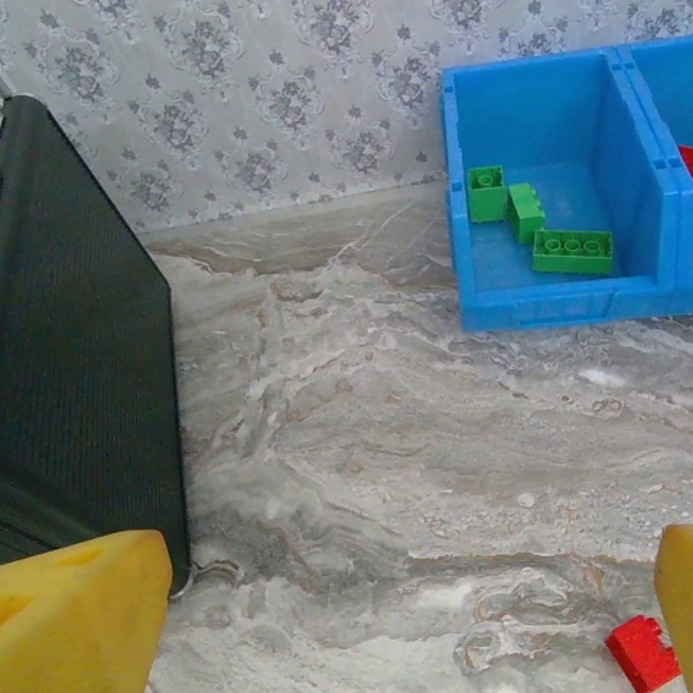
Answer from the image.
pre-approach TCP alignment for the red lego seen at column 648, row 664 ... Right by 4.9 inches, then down by 7.9 inches.
the green brick seen at column 559, row 251 distance (gripper tips) ... 16.8 inches.
the small green cube seen at column 527, row 217 forward distance from tips along the gripper's axis ... 16.8 inches.
side shift to align with the small green cube seen at column 527, row 217 ... Right by 4.1 inches.
